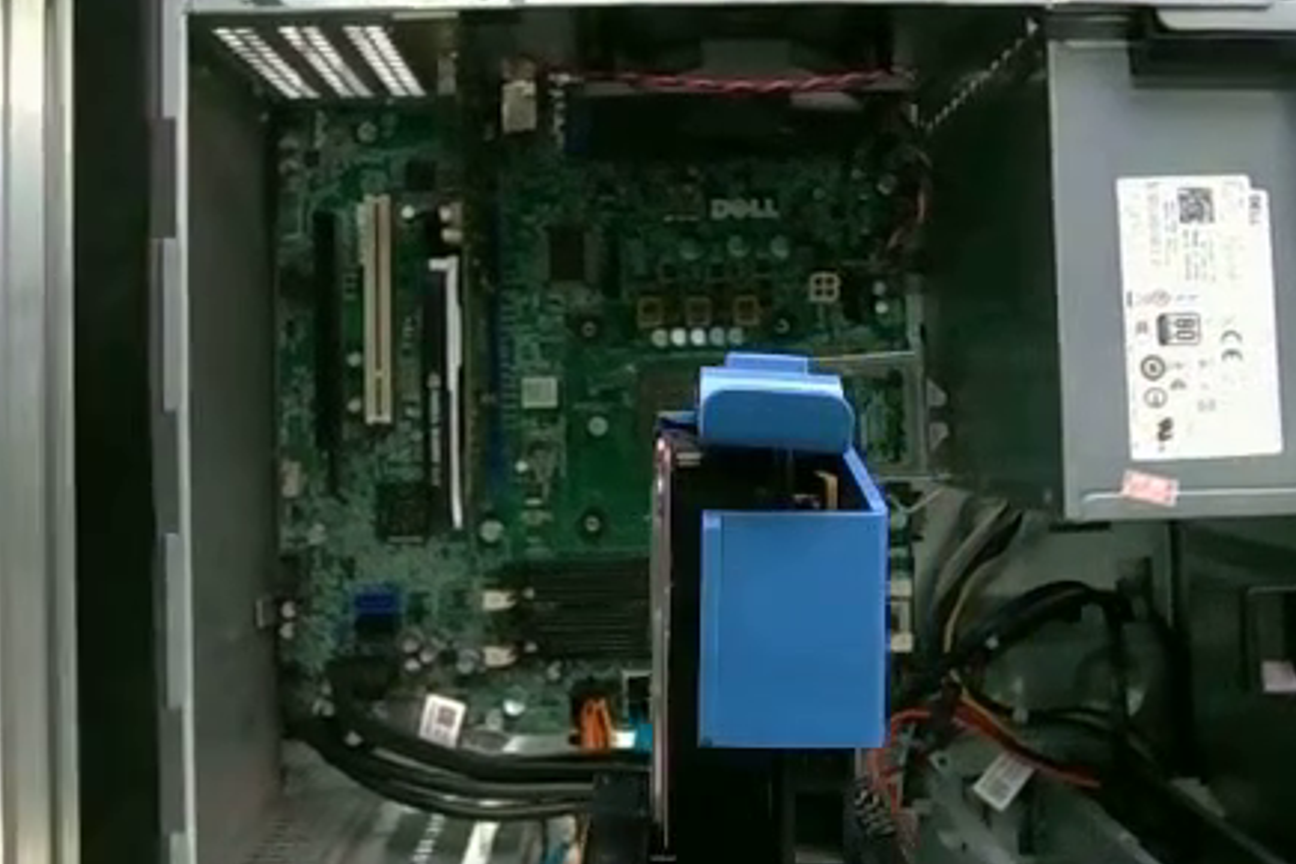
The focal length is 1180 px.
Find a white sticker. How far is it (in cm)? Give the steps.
Position in the image: (1196, 236)
Edge pixels: (1193, 178), (1207, 458)
Span in pixels = √((1207 − 1193)² + (458 − 178)²) = 280 px
True span ≈ 7.7 cm
Distance = focal length × true span ÷ span in pixels = 1180 × 7.7 ÷ 280 = 32.5 cm
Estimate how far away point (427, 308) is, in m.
0.386
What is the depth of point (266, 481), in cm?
44.2
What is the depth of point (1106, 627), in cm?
46.9
